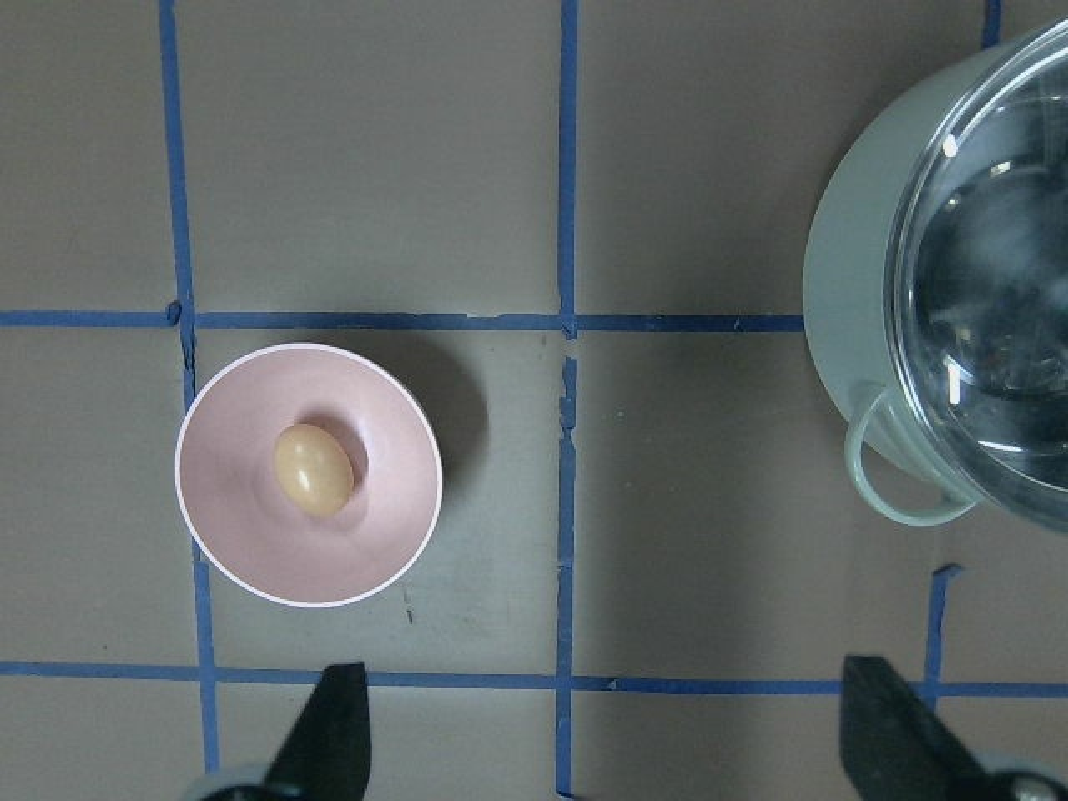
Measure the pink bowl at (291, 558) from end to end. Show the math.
Real span ~ 14.6 cm
Edge pixels: (176, 475), (441, 475)
Apparent span = 441 - 176 = 265 px
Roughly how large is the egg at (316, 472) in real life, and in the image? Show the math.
Real span ~ 5.5 cm
Edge pixels: (280, 436), (346, 502)
Apparent span = sqrt((346 - 280)**2 + (502 - 436)**2) = 93 px
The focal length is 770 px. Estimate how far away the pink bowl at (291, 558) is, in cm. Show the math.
Distance = focal length * real span / apparent span = 770 * 14.6 / 265 = 42.4 cm
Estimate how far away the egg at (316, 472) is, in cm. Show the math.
Distance = focal length * real span / apparent span = 770 * 5.5 / 93 = 45.5 cm
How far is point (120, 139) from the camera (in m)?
0.47
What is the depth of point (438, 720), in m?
0.52
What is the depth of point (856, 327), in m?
0.37
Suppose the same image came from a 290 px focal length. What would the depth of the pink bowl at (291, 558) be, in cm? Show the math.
Distance = focal length * real span / apparent span = 290 * 14.6 / 265 = 16.0 cm
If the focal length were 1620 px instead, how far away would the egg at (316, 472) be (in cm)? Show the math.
Distance = focal length * real span / apparent span = 1620 * 5.5 / 93 = 95.8 cm
